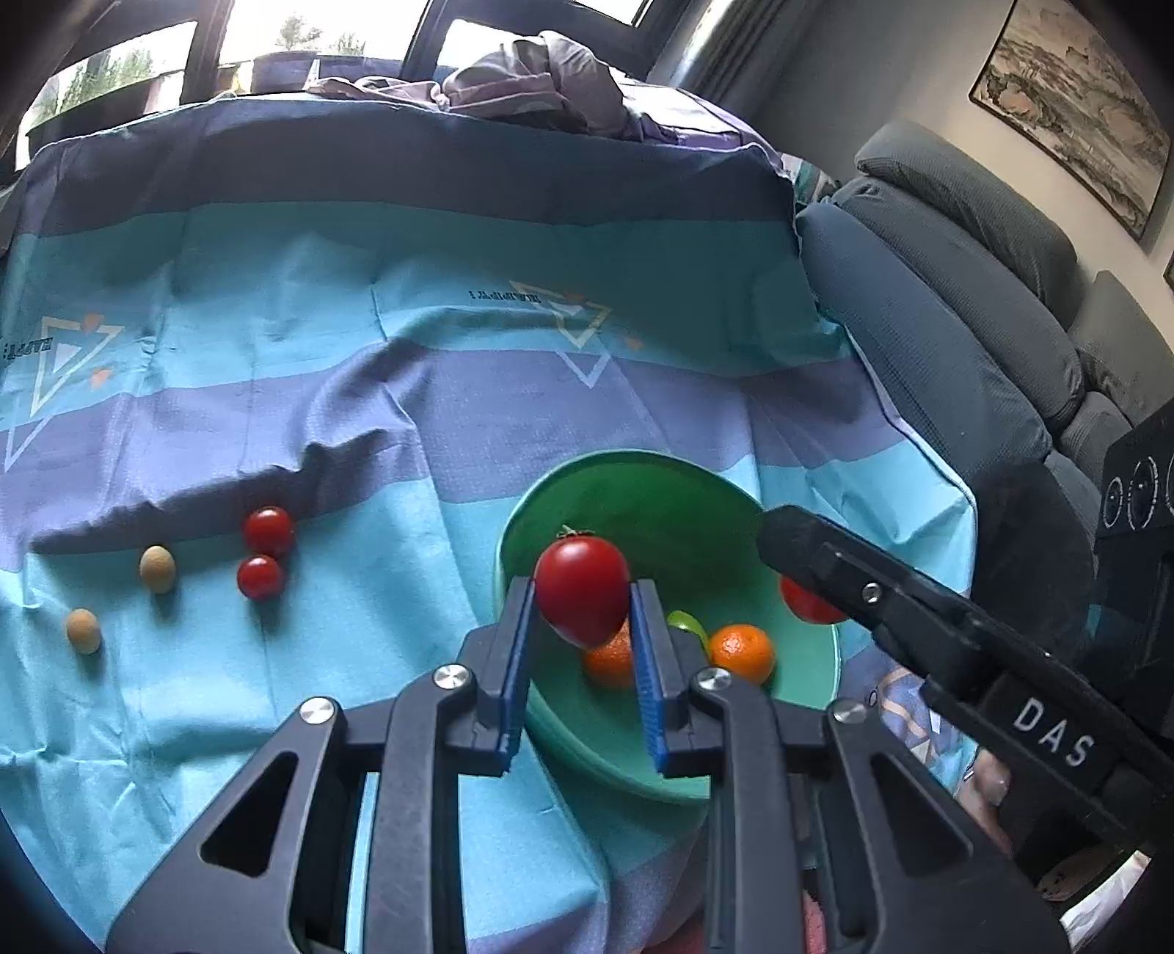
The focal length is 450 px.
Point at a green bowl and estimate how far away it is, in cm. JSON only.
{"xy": [682, 525], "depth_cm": 30.6}
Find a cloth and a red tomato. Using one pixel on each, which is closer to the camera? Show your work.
Cloth: at (376, 349), depth ≈ 31.8 cm
Red tomato: at (580, 574), depth ≈ 11.5 cm
Compare the depths: 11.5 < 31.8
Closer: red tomato
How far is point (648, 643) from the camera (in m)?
0.092
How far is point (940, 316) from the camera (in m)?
0.565
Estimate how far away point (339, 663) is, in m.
0.198
